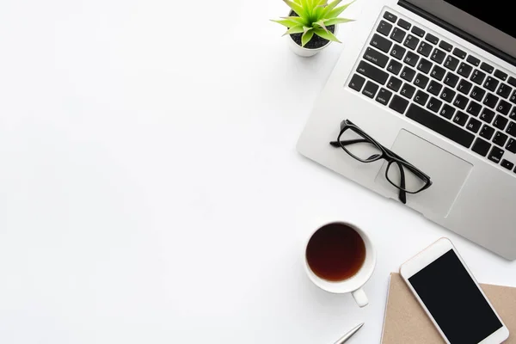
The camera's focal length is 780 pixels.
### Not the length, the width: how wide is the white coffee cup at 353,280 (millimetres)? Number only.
83

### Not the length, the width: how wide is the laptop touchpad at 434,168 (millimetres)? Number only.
105

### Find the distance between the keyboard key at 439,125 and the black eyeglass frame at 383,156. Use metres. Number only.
0.08

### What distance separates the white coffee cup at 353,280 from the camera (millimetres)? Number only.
973

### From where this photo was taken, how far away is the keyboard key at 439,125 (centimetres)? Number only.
97

